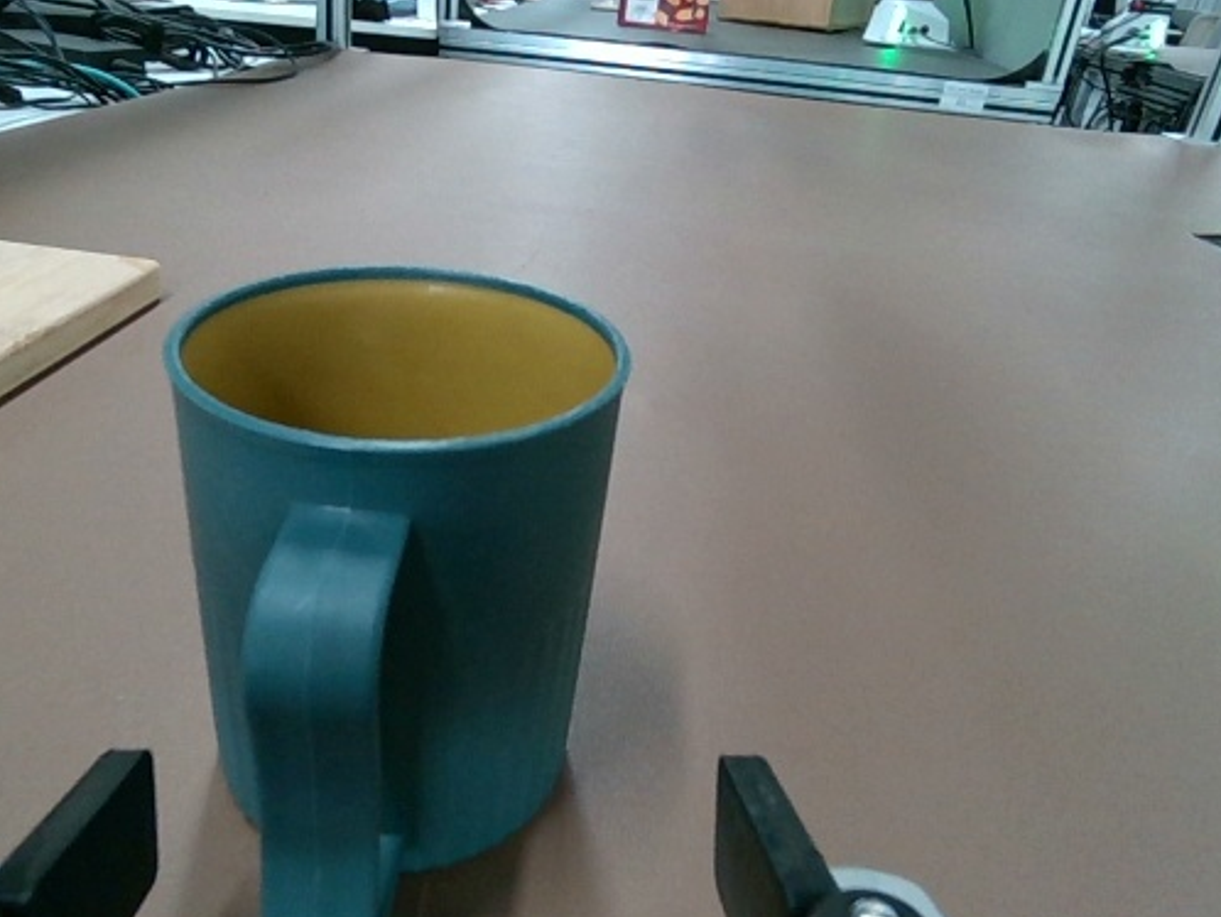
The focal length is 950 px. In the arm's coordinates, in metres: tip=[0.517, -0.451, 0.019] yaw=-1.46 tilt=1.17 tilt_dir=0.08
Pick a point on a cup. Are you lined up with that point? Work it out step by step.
Cup: pixel (310, 440)
Where the gripper would land if lowered vertically: (440, 772)
Offset right in the image ≈ -0.020 m
Offset up in the image ≈ 0.002 m
Image right, in the arm's axes = (cos(yaw), sin(yaw)) = (cos(-1.46), sin(-1.46)) = (0.111, -0.994)
Image up, in the arm's axes = (-sin(yaw), cos(yaw)) = (0.994, 0.111)
Move = offset right * image right + offset up * image up = -0.020 * (0.111, -0.994) + 0.002 * (0.994, 0.111) = (0.000, 0.020) m
Goal = tip + move = (0.517, -0.451) + (0.000, 0.020) = (0.517, -0.431) m
Length of the move = sqrt(0.000^2 + 0.020^2) = 0.02000 m
Lined up (within 0.02 m)? 0.02000 >= 0.02, so no
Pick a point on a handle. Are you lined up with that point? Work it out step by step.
Handle: pixel (327, 584)
Where the gripper would land if lowered vertically: (440, 772)
Offset right in the image ≈ -0.015 m
Offset up in the image ≈ -0.016 m (measured in the arm's xy plane; from this camera angle, the point appears above the landing spot)
Image right, in the arm's axes = (cos(yaw), sin(yaw)) = (cos(-1.46), sin(-1.46)) = (0.111, -0.994)
Image up, in the arm's axes = (-sin(yaw), cos(yaw)) = (0.994, 0.111)
Move = offset right * image right + offset up * image up = -0.015 * (0.111, -0.994) + (-0.016) * (0.994, 0.111) = (-0.018, 0.013) m
Goal = tip + move = (0.517, -0.451) + (-0.018, 0.013) = (0.499, -0.438) m
Length of the move = sqrt((-0.018)^2 + 0.013^2) = 0.022 m
Lined up (within 0.02 m)? 0.022 >= 0.02, so no
